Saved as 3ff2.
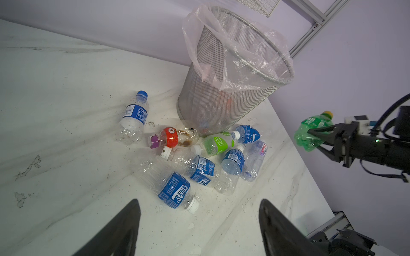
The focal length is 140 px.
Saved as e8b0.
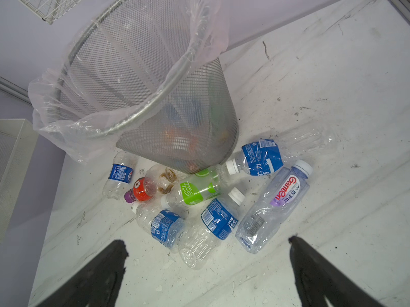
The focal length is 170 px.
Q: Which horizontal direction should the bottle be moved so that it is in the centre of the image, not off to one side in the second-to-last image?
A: Right.
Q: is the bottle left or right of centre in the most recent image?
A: Right.
